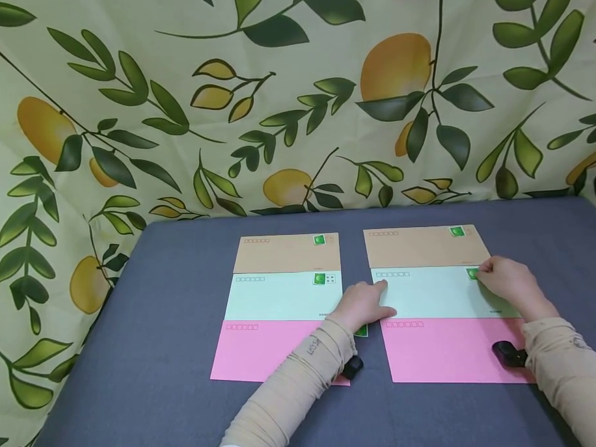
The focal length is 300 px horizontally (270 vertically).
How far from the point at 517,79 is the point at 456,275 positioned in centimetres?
36.3

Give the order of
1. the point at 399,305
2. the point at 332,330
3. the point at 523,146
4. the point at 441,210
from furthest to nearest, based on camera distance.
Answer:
1. the point at 441,210
2. the point at 523,146
3. the point at 399,305
4. the point at 332,330

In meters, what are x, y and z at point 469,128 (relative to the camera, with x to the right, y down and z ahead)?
(0.306, -0.188, 0.566)

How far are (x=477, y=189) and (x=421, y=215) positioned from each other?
5.18 inches

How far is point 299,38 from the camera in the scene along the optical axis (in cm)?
41.7

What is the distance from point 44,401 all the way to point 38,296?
0.18 meters

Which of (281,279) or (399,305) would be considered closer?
(399,305)

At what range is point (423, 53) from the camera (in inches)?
16.92

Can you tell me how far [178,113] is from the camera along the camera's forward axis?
1.716 ft

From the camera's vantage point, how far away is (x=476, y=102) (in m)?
0.53

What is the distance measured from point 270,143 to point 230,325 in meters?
0.38

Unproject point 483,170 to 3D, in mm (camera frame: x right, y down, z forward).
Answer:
(381, -121, 655)

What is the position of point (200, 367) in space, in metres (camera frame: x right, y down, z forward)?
(-0.164, 0.268, 0.494)

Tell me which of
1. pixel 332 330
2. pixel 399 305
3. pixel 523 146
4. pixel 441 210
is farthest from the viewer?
pixel 441 210

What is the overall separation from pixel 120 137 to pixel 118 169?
0.307ft

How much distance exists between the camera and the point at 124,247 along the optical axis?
659 mm

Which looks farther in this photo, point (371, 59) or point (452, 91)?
point (452, 91)

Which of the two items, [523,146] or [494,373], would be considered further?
[523,146]

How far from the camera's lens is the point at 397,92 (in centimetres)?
47.1

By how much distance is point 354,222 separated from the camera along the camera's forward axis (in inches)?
27.19

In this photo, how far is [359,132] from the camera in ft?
1.77

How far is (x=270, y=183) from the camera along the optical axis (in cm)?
64.9

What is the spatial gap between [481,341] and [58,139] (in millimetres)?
780
